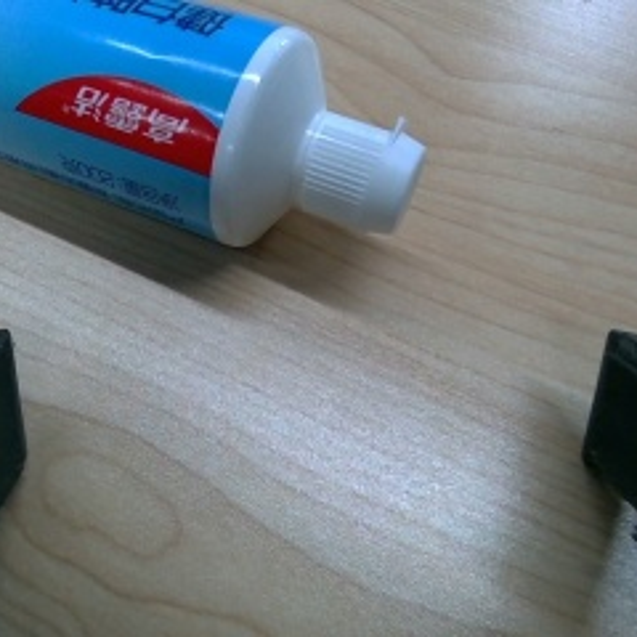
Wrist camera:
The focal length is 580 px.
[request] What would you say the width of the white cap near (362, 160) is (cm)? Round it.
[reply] around 2 centimetres
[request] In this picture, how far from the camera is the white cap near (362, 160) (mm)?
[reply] around 91 millimetres
